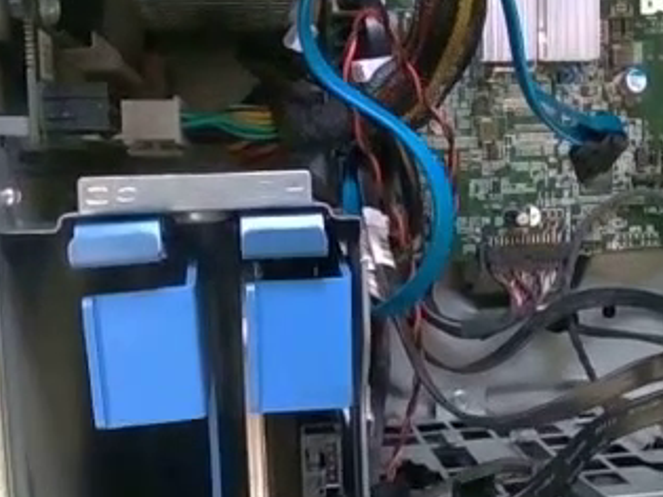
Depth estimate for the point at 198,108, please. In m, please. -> About 0.287 metres.
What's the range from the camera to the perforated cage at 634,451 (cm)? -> Close to 26.6 centimetres.
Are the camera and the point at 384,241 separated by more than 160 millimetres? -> Yes
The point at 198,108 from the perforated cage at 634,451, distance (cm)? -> Just about 18.4 centimetres.
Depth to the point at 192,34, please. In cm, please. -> 27.5 centimetres.
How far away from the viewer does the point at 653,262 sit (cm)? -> Looks like 32.5 centimetres.
